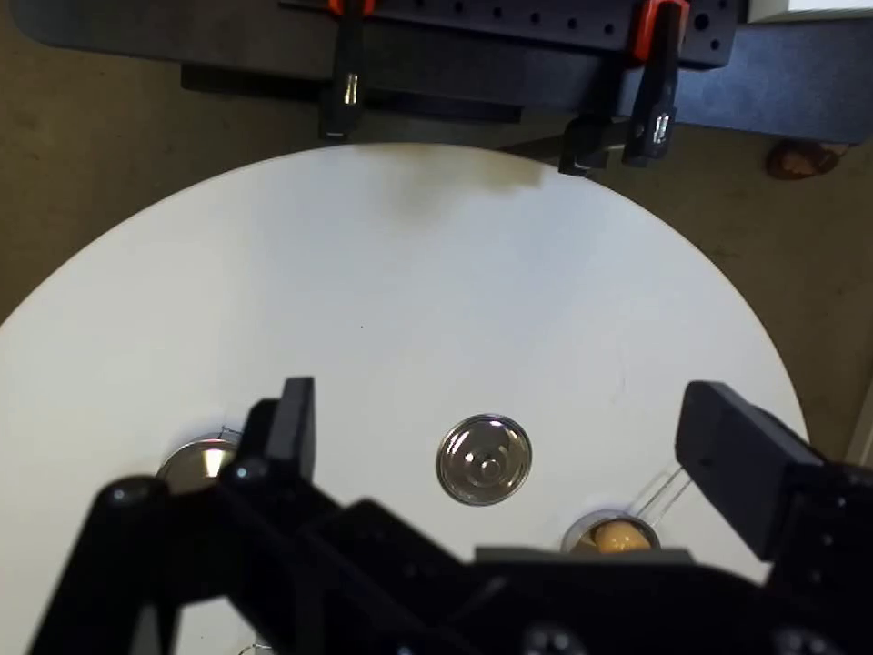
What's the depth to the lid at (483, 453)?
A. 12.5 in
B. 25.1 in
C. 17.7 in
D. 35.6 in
B

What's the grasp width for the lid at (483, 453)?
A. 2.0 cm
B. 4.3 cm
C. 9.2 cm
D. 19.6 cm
C

